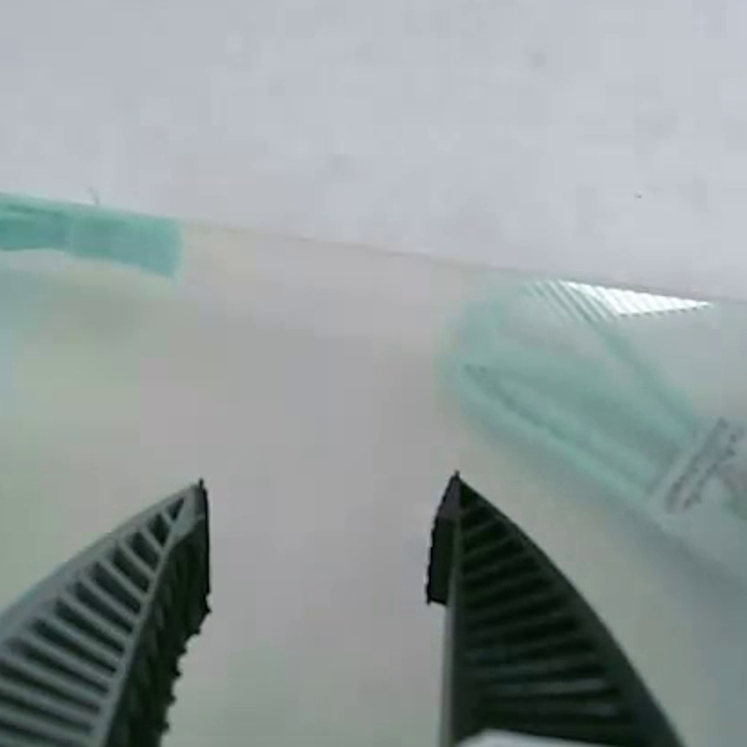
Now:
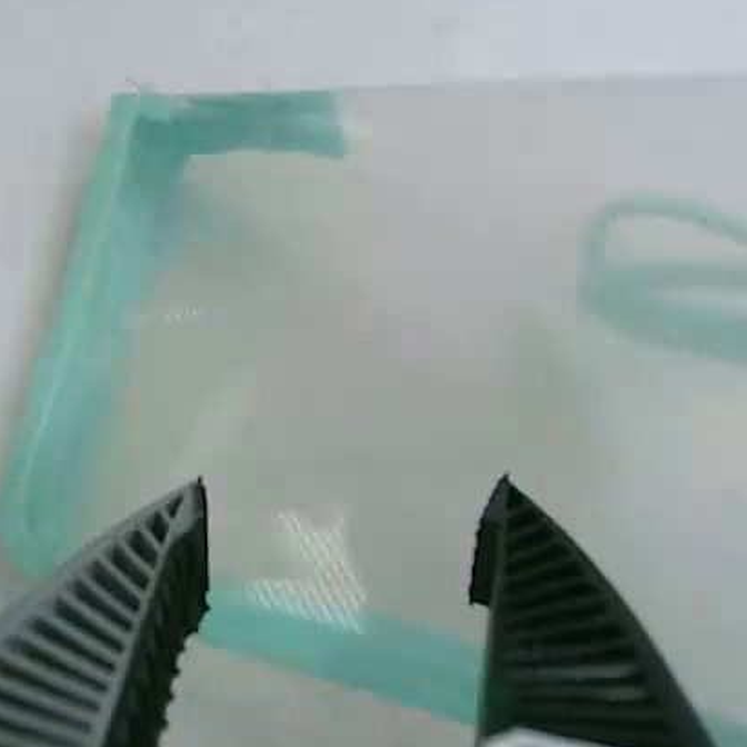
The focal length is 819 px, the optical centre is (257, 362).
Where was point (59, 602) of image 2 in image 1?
on the gripper
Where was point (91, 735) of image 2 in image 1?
on the gripper
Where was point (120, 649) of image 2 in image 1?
on the gripper
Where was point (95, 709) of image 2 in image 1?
on the gripper
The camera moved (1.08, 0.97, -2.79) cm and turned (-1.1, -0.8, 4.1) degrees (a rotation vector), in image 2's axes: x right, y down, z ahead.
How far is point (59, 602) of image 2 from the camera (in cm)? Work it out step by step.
Same point in image 1: it moves with the camera, so can't triangulate
Estimated depth ≈ 10.1 cm
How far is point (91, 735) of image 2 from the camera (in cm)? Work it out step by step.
Same point in image 1: it moves with the camera, so can't triangulate
Estimated depth ≈ 8.3 cm
